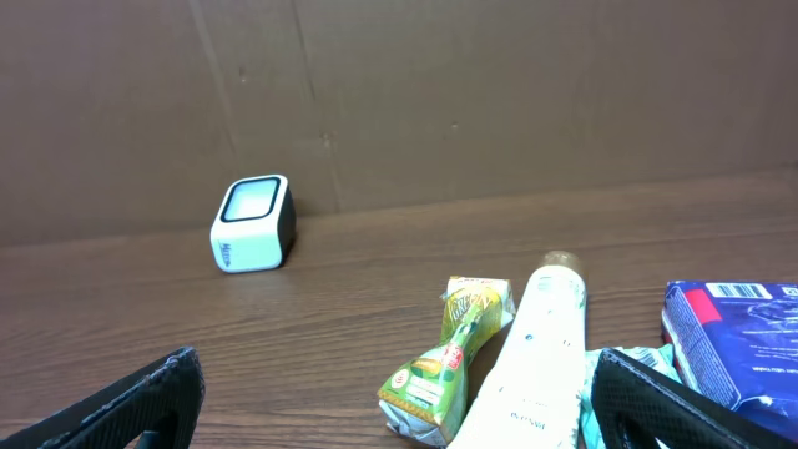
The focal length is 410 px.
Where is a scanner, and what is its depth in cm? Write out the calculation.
Position in the image: (254, 223)
Endpoints: (211, 229), (295, 219)
Size in pixels = sqrt((295 - 211)^2 + (229 - 219)^2) = 85 px
Real size: about 11.2 cm
Depth = focal length * real size / size in pixels = 410 * 11.2 / 85 = 54.0 cm
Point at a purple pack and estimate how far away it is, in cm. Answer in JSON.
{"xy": [738, 339], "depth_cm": 24.2}
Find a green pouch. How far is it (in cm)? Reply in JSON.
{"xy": [451, 362], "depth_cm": 26.5}
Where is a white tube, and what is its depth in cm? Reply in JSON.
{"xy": [529, 359], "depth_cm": 28.1}
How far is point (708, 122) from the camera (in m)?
0.543
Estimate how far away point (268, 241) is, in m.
0.506
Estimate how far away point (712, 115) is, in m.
0.539
